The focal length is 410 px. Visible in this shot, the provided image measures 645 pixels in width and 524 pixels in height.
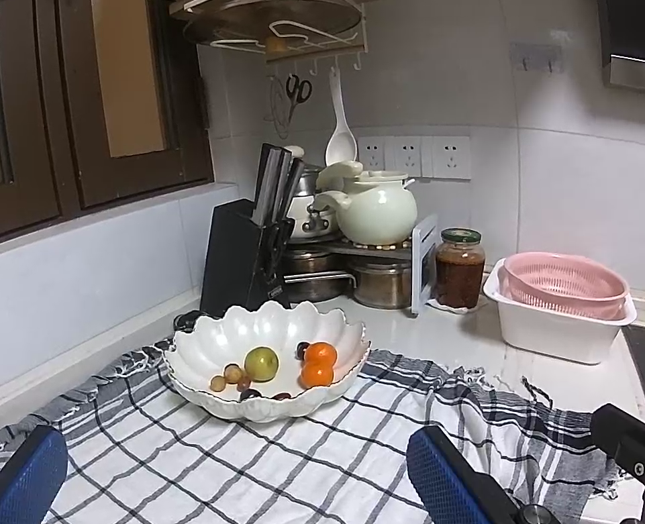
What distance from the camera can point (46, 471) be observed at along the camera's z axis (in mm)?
77

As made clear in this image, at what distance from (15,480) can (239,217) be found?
2.052 feet

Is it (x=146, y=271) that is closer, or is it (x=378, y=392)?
(x=378, y=392)

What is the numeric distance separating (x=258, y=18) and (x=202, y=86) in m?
0.341

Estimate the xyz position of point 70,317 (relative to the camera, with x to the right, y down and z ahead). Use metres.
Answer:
(-0.391, 0.080, 0.554)

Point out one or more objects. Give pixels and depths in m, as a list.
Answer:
- white tub (556, 332): 0.572 m

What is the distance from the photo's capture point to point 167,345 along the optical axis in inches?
26.25

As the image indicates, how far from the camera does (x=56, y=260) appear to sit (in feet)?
1.728

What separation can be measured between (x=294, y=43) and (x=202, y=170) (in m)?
0.361

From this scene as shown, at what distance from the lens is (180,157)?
0.834 m

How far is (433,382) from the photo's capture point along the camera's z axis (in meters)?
0.549

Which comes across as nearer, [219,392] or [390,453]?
[390,453]

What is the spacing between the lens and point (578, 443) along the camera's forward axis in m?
0.400

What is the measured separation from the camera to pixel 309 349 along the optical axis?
0.578 metres

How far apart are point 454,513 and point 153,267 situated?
714 millimetres

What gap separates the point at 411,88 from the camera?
2.709 feet

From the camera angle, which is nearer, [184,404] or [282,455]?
[282,455]

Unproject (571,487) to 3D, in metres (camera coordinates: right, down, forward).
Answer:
(0.278, 0.217, 0.330)
